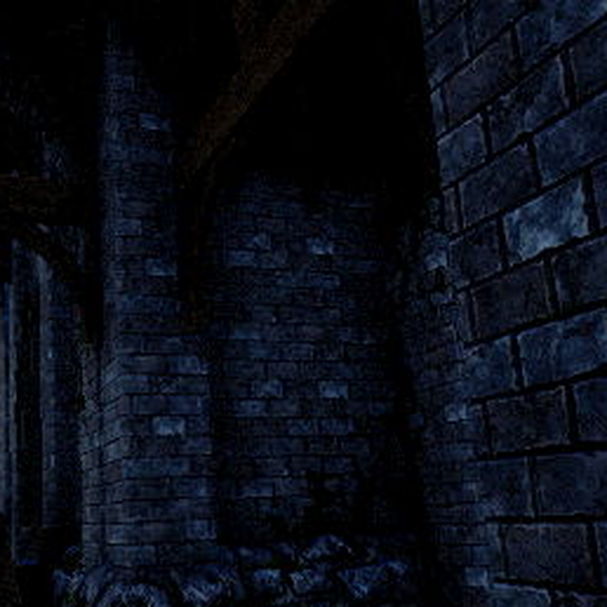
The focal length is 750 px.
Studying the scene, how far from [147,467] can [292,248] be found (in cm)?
289

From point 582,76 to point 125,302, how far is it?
16.8 feet

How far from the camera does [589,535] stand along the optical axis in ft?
6.91

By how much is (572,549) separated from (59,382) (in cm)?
882

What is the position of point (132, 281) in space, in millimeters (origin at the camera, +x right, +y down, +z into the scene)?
(-1601, -188, 6814)

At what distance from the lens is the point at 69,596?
7.38 metres

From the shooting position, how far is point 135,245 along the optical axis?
6923mm

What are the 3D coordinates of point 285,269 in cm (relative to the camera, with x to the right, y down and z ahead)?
(-23, -33, 797)

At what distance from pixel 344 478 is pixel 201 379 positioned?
1.88 meters

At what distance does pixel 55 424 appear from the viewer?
975cm

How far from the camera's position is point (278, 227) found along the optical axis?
26.5 feet

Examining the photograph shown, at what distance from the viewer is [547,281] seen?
2.30 m

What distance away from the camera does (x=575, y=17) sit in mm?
2284

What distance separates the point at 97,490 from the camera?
718cm

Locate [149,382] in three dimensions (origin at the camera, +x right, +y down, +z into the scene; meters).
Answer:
(-1.41, 0.73, 6.62)

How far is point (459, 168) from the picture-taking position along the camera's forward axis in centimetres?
267
